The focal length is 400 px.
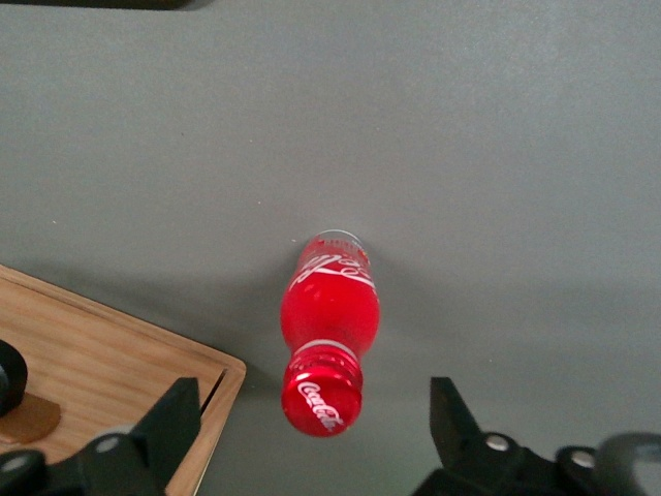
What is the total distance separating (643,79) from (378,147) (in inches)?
7.81

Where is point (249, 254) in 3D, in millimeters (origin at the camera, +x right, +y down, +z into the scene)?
(-68, 5, 314)

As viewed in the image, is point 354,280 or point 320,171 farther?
point 320,171

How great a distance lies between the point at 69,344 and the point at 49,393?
0.158ft

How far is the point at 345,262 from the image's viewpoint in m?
0.217

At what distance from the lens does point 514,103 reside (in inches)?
11.41

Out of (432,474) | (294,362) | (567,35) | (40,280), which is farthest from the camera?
(40,280)

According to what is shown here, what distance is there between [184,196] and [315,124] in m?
0.114

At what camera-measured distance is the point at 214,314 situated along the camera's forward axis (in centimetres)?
32.4

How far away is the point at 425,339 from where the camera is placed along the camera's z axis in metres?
0.331

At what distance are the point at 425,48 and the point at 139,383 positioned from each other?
0.296 metres

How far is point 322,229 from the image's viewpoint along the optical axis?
1.017ft

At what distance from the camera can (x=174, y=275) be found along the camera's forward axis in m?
0.317

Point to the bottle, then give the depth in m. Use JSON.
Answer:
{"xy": [327, 319], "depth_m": 0.179}

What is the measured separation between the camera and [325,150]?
0.972 ft

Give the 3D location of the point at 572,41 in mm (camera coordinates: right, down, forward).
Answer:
(169, -147, 281)

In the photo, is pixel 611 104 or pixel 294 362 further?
pixel 611 104

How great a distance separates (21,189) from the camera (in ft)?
0.989
